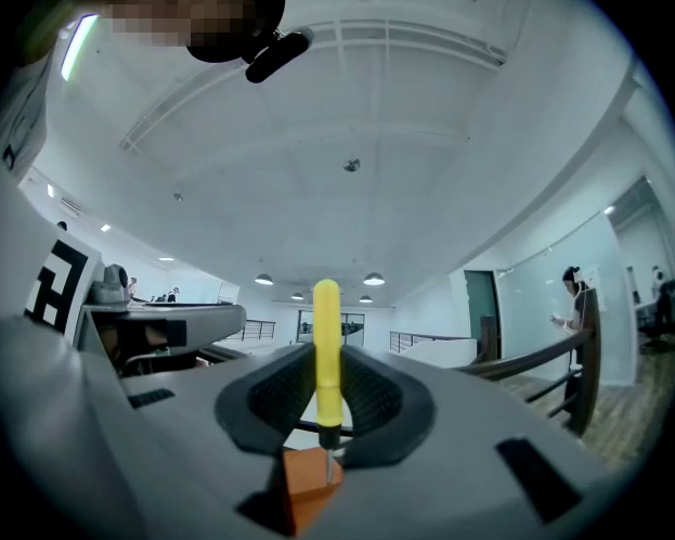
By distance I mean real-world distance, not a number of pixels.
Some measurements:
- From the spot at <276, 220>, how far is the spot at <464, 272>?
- Around 4.19 m.
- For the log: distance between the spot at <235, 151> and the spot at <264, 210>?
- Straight line: 1.33 m.
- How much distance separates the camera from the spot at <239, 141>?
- Depth: 1.76 m.
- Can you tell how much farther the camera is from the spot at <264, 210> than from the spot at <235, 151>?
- The gap is 1.20 m.
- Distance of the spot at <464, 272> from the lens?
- That's 2.95 m.
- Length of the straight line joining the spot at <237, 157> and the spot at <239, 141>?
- Looks like 0.29 m.
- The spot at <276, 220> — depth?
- Around 3.36 m.
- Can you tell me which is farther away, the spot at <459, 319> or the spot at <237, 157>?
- It would be the spot at <459, 319>.
